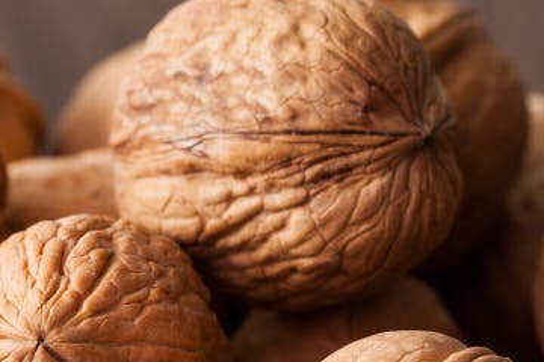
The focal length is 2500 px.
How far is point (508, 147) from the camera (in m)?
0.29
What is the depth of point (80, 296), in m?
0.26
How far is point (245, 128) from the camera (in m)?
0.27
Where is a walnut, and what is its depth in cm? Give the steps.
Position in the image: (289, 144)
Edge pixels: (138, 59), (446, 231)
Size in pixels = √((446 - 138)² + (231 - 59)²) = 353 px
Real size ≈ 3.8 cm
Distance from the camera = focal length × real size / size in pixels = 2500 × 3.8 / 353 = 26.9 cm
